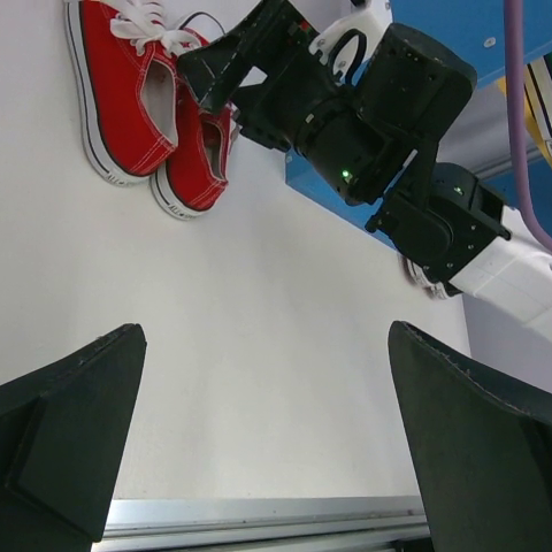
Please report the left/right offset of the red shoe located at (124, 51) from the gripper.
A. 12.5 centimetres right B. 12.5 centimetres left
B
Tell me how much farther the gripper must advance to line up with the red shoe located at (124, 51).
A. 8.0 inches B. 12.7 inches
B
